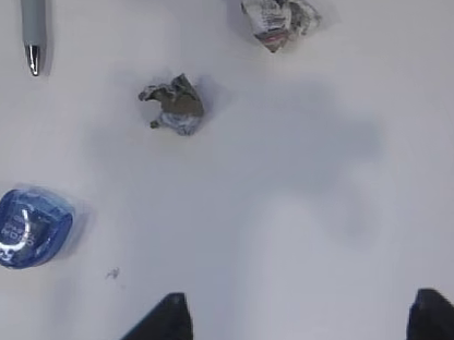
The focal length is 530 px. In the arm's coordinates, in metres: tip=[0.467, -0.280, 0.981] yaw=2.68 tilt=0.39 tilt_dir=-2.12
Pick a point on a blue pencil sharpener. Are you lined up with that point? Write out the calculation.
Blue pencil sharpener: at (32, 220)
Where the gripper would land: (279, 225)
Offset right in the image ≈ -0.134 m
Offset up in the image ≈ 0.006 m
Image right, in the arm's axes = (cos(yaw), sin(yaw)) = (cos(2.68), sin(2.68)) = (-0.895, 0.445)
Image up, in the arm's axes = (-sin(yaw), cos(yaw)) = (-0.445, -0.895)
Move = offset right × image right + offset up × image up = -0.134 × (-0.895, 0.445) + 0.006 × (-0.445, -0.895) = (0.117, -0.065) m
Goal = tip + move = (0.467, -0.280) + (0.117, -0.065) = (0.584, -0.345) m
Length of the move = √(0.117² + (-0.065)²) = 0.134 m
Lined up (within 0.02 m)? 0.134 ≥ 0.02, so no
